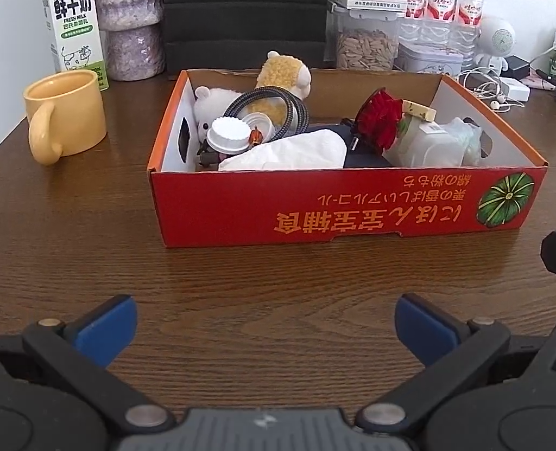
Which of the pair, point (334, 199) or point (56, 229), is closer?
point (334, 199)

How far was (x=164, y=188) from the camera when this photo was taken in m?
0.27

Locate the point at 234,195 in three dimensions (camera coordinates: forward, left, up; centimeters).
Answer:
(28.1, 3.0, 2.1)

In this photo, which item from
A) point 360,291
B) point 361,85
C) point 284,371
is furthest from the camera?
point 361,85

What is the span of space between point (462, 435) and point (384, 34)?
2.135ft

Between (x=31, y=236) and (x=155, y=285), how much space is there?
0.14m

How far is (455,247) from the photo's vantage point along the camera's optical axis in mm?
320

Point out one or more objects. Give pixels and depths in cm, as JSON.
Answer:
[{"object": "wooden table", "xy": [52, 248], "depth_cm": 30.6}]

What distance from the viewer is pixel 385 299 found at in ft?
0.91

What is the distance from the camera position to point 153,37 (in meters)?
0.59

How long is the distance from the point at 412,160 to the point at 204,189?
0.605 ft

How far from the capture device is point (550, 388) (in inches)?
2.32

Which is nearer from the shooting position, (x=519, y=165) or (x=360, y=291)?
(x=360, y=291)

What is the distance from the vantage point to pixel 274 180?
0.27 metres

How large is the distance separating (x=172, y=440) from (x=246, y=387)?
0.597 feet

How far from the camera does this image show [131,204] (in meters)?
0.36

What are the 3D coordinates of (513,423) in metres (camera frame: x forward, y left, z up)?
(0.053, -0.039, -0.033)

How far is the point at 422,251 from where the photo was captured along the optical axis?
317 mm
